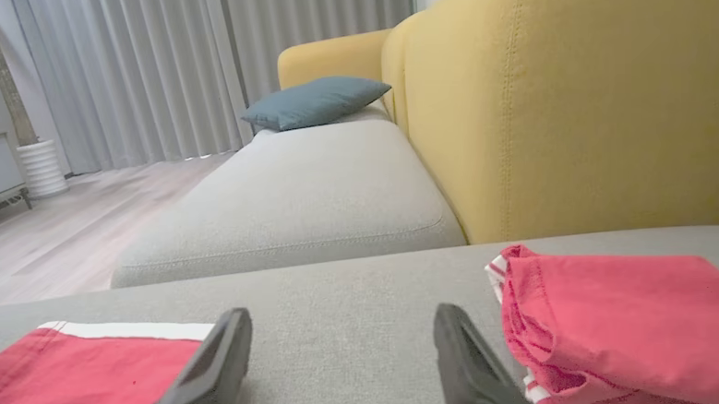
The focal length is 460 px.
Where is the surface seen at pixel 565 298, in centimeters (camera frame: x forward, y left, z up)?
(26.4, -12.0, -5.6)

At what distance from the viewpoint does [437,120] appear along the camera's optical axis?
3.038ft

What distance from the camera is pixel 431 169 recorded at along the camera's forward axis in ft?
3.40

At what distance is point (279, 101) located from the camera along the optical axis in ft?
6.07

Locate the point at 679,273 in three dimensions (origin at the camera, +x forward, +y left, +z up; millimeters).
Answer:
(267, -186, -42)

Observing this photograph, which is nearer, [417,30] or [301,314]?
[301,314]

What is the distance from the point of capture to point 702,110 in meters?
0.55

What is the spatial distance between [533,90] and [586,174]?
4.75 inches

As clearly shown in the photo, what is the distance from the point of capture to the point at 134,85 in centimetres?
376.6

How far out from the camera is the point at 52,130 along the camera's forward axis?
12.415 feet

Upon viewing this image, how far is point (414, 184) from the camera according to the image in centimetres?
83.8

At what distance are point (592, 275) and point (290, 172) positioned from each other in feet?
2.42

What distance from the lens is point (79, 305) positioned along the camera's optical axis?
1.484 feet

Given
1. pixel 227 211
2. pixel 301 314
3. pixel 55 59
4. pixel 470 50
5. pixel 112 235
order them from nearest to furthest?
pixel 301 314
pixel 470 50
pixel 227 211
pixel 112 235
pixel 55 59

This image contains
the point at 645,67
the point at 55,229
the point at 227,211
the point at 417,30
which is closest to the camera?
the point at 645,67

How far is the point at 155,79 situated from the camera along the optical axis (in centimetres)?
375.8

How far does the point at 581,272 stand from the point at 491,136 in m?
0.34

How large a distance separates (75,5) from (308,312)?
13.688ft

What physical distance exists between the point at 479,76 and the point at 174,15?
3.62m

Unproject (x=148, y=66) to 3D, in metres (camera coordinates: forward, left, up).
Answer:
(3.736, 1.672, 1.057)

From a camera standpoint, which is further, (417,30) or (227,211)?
(417,30)

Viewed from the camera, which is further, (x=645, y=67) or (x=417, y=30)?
(x=417, y=30)

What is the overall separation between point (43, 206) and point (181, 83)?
1444 mm
